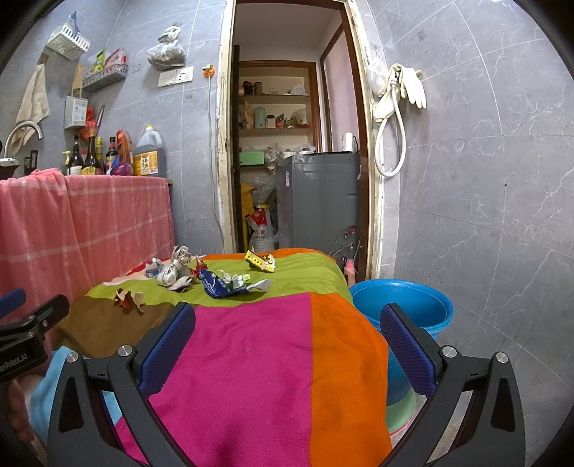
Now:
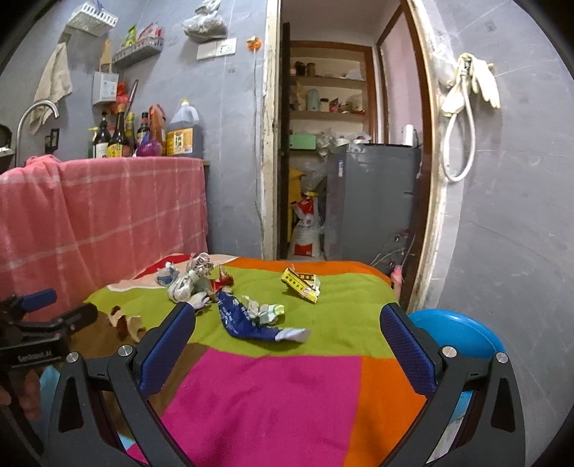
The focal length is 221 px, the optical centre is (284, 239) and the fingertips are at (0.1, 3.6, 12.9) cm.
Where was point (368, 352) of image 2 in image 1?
[314, 290]
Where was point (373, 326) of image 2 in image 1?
[318, 278]
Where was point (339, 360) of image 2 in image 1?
[294, 296]
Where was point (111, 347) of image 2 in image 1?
[119, 322]
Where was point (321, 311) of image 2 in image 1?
[278, 276]
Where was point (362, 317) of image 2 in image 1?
[310, 274]
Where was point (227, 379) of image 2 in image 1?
[216, 320]
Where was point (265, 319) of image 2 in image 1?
[237, 285]
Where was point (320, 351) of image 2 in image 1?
[279, 294]
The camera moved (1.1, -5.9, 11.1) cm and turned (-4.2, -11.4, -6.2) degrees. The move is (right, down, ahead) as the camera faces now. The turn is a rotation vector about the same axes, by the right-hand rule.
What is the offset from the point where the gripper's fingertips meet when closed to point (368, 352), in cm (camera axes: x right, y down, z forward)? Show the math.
In image 1: (314, 290)
Lens distortion: too large to triangulate
Depth by eye ≈ 20.0 cm
Right of the camera ≈ 8.9 cm
Down from the camera ≈ 11.9 cm
Offset = (right, down, depth) - fingertips = (8.9, 11.9, 20.0) - (0.1, 3.6, 12.9) = (8.8, 8.3, 7.1) cm
Between the fingers? no
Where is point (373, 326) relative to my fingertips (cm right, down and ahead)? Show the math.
In image 1: (318, 278)
Lens distortion: too large to triangulate
Depth by eye ≈ 24.3 cm
Right of the camera ≈ 10.9 cm
Down from the camera ≈ 10.7 cm
Offset = (right, down, depth) - fingertips = (10.9, 10.7, 24.3) - (0.1, 3.6, 12.9) = (10.8, 7.1, 11.4) cm
Between the fingers? no
